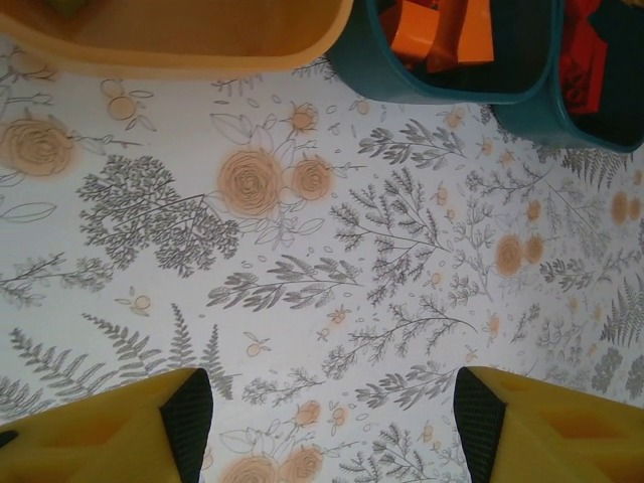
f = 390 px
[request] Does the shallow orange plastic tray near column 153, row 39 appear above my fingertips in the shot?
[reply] Yes.
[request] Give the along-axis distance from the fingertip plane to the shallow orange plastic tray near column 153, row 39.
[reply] About 156 mm.
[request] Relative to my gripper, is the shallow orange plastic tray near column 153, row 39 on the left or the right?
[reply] Left.
